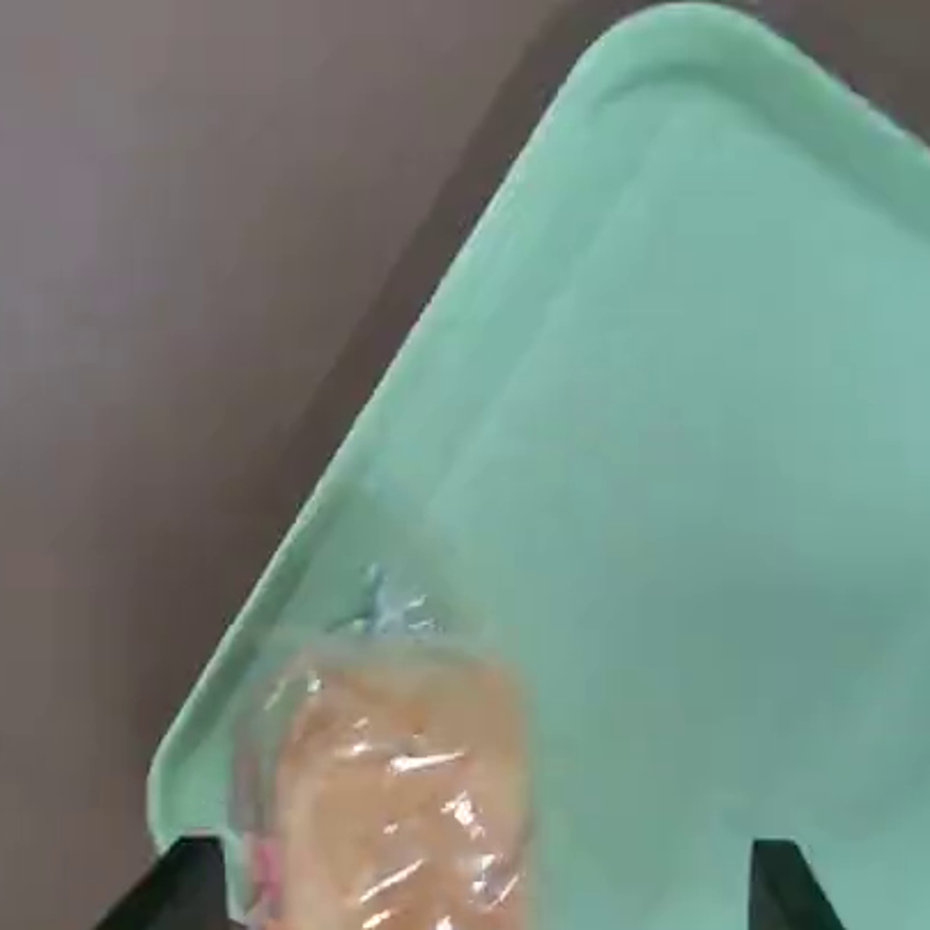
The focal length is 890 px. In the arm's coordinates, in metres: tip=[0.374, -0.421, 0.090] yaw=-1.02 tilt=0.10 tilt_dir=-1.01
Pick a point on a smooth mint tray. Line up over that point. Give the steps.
Smooth mint tray: at (903, 529)
Where the gripper would land: (490, 805)
Gap right in the picture ≈ 0.116 m
Gap up in the picture ≈ 0.048 m
Picture right, in the arm's axes = (cos(yaw), sin(yaw)) = (cos(-1.02), sin(-1.02)) = (0.523, -0.852)
Picture up, in the arm's axes = (-sin(yaw), cos(yaw)) = (0.852, 0.523)
Move = gap right · picture right + gap up · picture up = 0.116 · (0.523, -0.852) + 0.048 · (0.852, 0.523) = (0.102, -0.074) m
Goal = tip + move = (0.374, -0.421) + (0.102, -0.074) = (0.476, -0.495) m
Length of the move = √(0.102² + (-0.074)²) = 0.126 m
Lined up before the move (within 0.02 m)? 0.126 ≥ 0.02, so no
